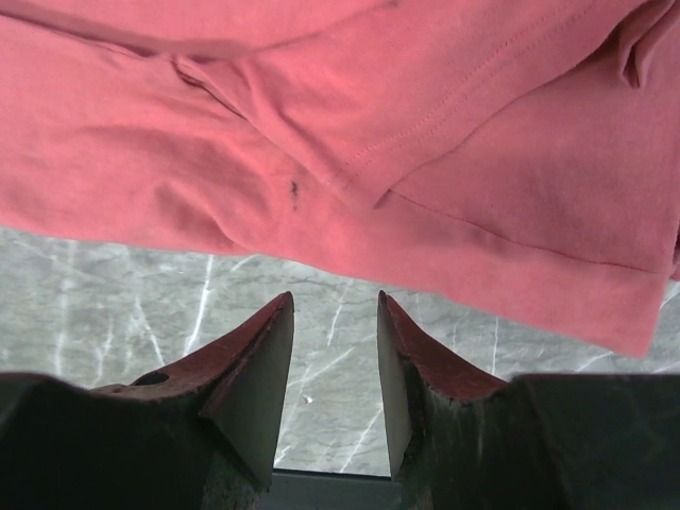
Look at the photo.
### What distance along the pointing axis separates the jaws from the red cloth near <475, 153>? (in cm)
Along where the gripper points, the separation between its tips and the red cloth near <475, 153> is 7.4 centimetres.

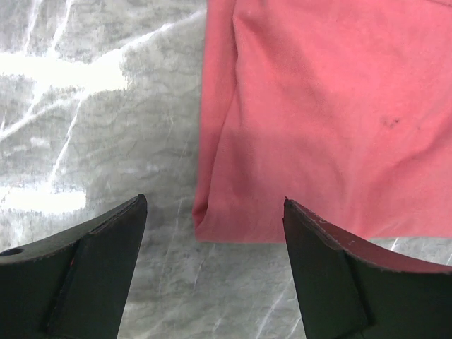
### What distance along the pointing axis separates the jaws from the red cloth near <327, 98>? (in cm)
Along where the gripper points, the separation between its tips and the red cloth near <327, 98> is 7.3 centimetres.

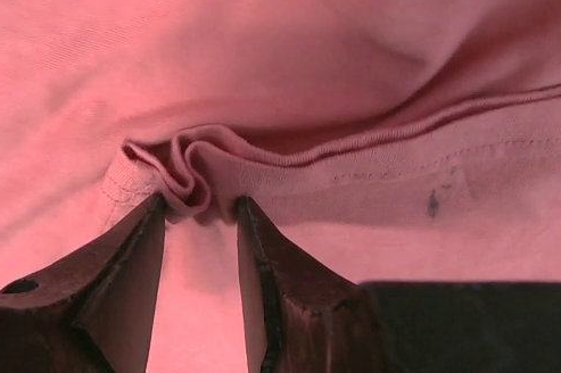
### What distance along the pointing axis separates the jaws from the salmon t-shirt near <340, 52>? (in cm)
Along where the gripper points, the separation between its tips and the salmon t-shirt near <340, 52> is 2.2 centimetres.

